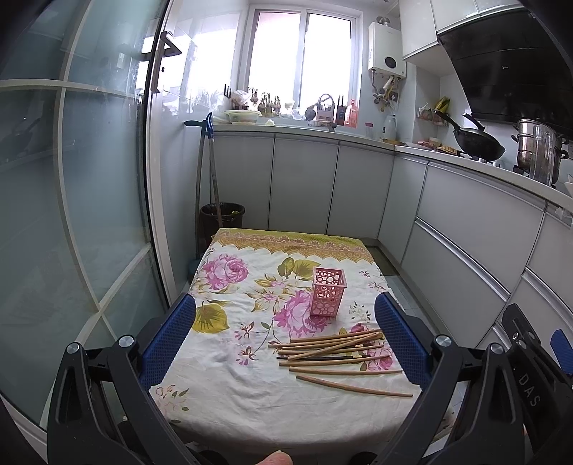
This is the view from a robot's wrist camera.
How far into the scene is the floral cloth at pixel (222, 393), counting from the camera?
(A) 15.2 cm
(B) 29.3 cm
(B)
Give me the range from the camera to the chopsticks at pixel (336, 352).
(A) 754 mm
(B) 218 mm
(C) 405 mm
(C)
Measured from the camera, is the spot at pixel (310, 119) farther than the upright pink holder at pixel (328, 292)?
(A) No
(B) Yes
(B)
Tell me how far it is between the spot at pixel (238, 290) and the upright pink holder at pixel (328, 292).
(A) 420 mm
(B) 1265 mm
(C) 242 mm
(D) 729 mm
(C)
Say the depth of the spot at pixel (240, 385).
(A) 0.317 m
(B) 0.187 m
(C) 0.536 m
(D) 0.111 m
(A)
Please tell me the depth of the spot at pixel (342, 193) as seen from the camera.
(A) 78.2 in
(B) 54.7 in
(B)
